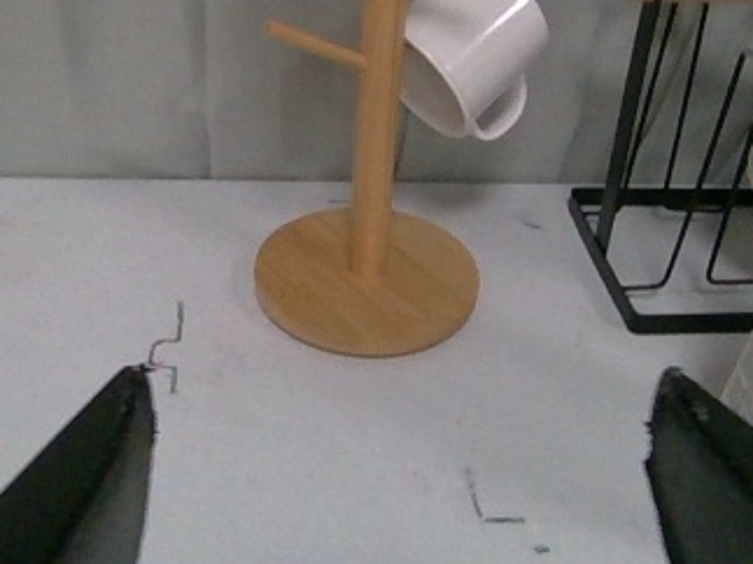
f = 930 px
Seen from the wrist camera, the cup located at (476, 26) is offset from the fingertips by 8 centimetres right.
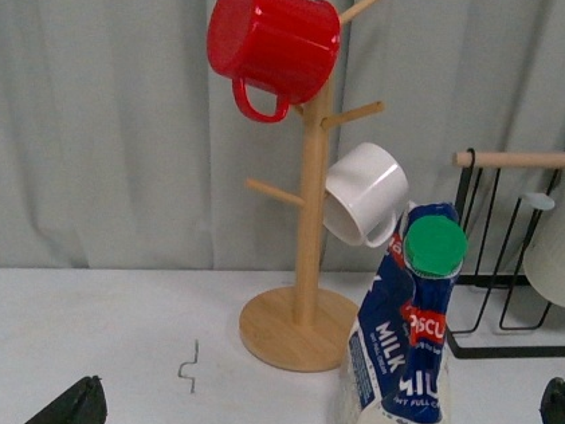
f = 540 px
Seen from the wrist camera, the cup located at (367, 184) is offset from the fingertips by 8 centimetres right.
